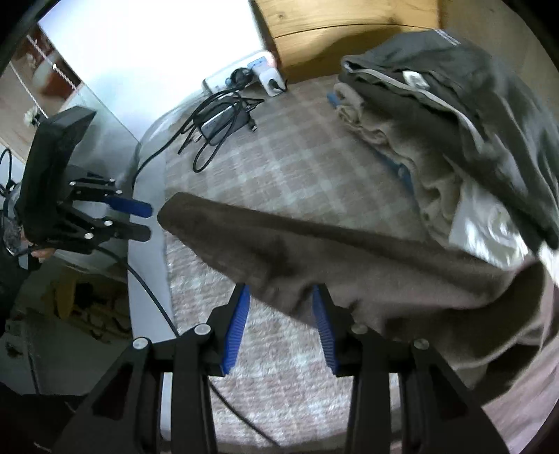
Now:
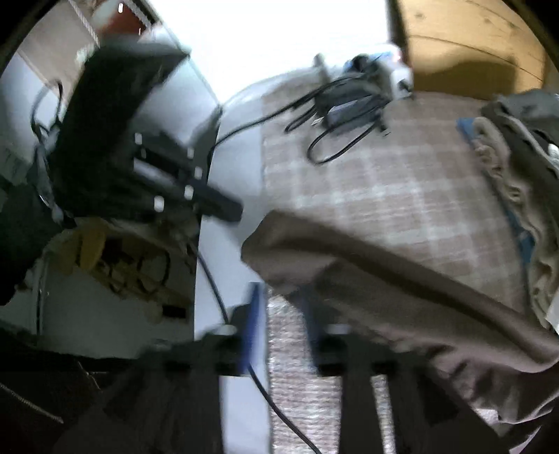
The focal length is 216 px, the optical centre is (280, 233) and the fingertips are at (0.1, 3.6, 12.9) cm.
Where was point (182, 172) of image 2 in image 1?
[107, 195]
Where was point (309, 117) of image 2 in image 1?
[193, 136]
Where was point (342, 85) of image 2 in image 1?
[211, 102]
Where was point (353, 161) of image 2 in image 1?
[225, 161]
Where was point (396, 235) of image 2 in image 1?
[257, 208]
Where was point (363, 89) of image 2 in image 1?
[226, 100]
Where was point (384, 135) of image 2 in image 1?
[252, 132]
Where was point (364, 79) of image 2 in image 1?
[236, 90]
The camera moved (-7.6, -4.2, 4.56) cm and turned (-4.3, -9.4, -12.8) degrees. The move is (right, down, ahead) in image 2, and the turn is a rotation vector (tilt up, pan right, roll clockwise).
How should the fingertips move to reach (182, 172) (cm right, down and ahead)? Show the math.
In image 1: (107, 195)
Lens distortion: too large to triangulate
Depth by eye ≈ 13.8 cm
Right of the camera ≈ -7.0 cm
Down from the camera ≈ -4.4 cm
From the fingertips = (right, down, depth) - fingertips = (-7.0, -4.4, 13.8) - (0.1, 3.6, 12.9) = (-7.1, -8.0, 0.9) cm
Is that point where the fingertips would close? no
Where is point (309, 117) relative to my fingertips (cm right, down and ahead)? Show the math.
In image 1: (193, 136)
Lens distortion: too large to triangulate
Depth by eye ≈ 23.2 cm
Right of the camera ≈ 3.6 cm
Down from the camera ≈ -14.0 cm
From the fingertips = (right, down, depth) - fingertips = (3.6, -14.0, 23.2) - (0.1, 3.6, 12.9) = (3.5, -17.6, 10.3) cm
Is that point where the fingertips would close? no
